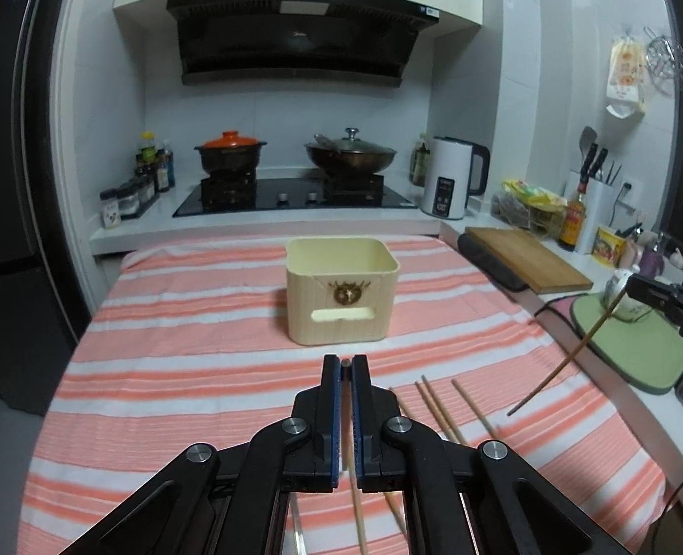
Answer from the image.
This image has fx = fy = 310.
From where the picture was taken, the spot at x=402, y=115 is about 1239 millimeters away.
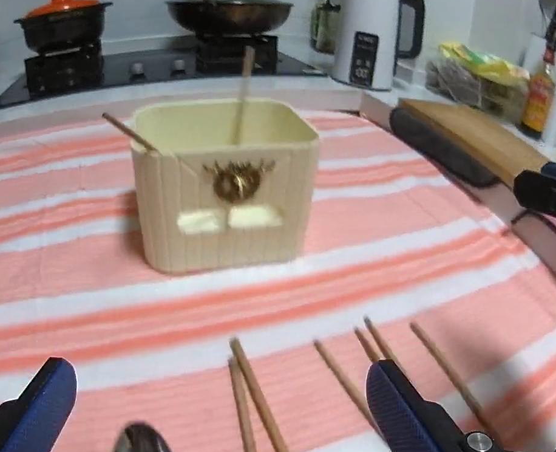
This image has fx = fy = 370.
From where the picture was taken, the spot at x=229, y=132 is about 399 millimeters away.
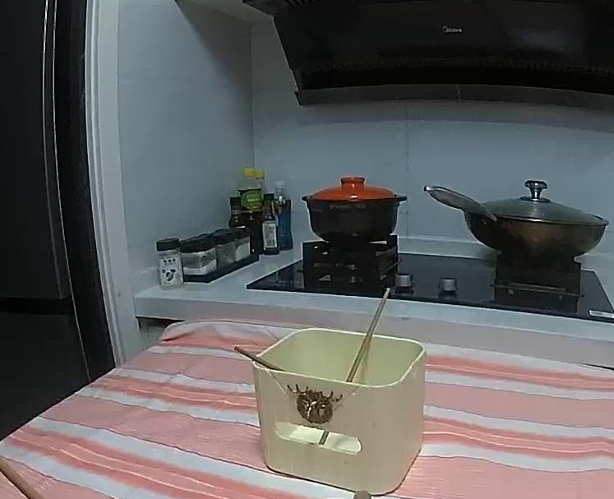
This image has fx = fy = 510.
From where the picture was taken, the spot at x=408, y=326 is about 834 millimeters away.
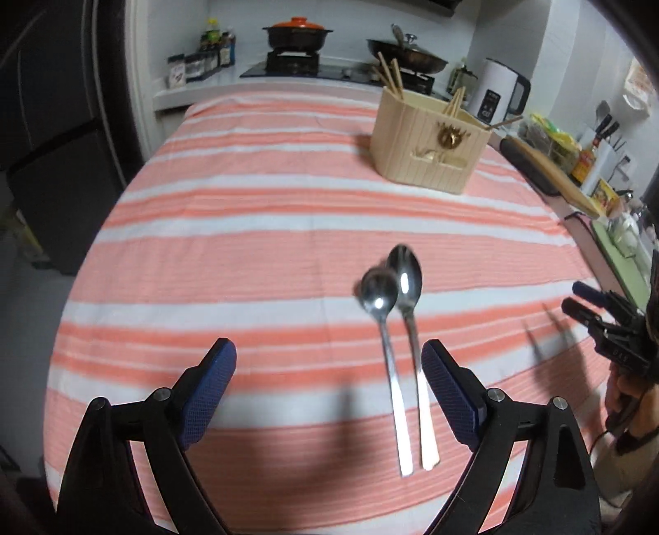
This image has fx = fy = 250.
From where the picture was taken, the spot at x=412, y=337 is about 208 millimeters away.
